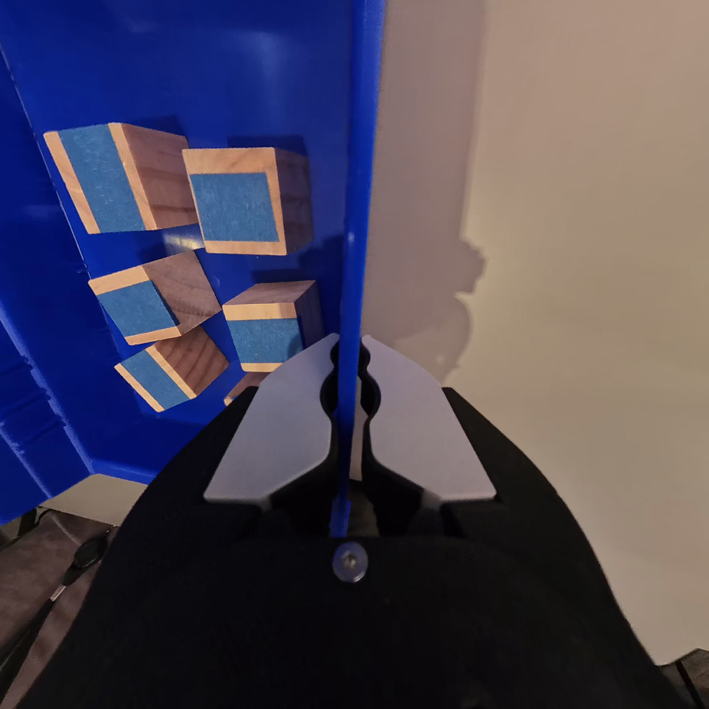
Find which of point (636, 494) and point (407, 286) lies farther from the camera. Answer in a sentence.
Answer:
The more distant is point (636, 494).
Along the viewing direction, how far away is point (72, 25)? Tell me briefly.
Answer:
Depth: 5.1 inches.
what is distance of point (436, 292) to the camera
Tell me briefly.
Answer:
Around 6.3 inches.
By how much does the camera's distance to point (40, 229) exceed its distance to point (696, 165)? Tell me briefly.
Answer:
Around 1.9 inches, I think.
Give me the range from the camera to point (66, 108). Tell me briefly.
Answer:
Somewhere near 5.7 inches.
